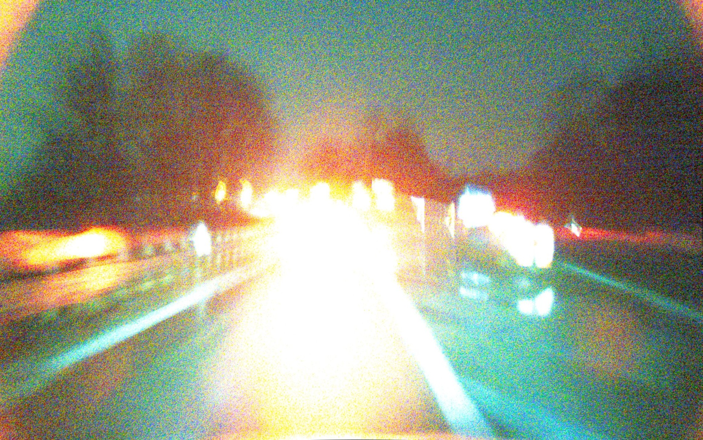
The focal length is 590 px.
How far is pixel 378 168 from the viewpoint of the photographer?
71.0m

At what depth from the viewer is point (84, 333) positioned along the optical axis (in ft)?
25.4

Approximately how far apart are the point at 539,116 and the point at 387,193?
44.5 meters

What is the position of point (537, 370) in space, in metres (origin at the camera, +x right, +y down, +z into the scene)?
(1.86, 1.52, 6.11)

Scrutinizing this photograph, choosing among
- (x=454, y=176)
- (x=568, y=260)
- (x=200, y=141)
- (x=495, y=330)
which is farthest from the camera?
(x=454, y=176)

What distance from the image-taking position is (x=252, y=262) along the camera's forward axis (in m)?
20.3

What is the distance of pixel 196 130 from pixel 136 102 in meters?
3.25

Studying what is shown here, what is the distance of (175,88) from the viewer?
32.6 meters

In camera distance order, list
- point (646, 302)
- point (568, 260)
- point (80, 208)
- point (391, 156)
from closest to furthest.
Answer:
point (646, 302) < point (568, 260) < point (80, 208) < point (391, 156)

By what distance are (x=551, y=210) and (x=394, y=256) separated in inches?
1760

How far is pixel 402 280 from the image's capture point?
1424cm

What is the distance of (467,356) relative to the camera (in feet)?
21.8

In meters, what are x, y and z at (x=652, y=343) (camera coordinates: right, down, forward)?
(3.74, 1.53, 7.48)

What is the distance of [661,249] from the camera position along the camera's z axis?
27.1 meters

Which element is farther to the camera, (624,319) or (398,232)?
(398,232)

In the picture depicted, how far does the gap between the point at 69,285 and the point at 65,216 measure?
30.8 metres

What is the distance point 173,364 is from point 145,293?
617cm

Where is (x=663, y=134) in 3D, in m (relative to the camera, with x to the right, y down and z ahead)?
(22.80, -5.80, 44.05)

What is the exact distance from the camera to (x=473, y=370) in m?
6.20

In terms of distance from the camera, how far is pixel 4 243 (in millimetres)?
7005

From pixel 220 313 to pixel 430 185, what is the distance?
24504 mm

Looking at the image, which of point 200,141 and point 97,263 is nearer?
point 97,263

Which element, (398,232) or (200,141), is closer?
(200,141)
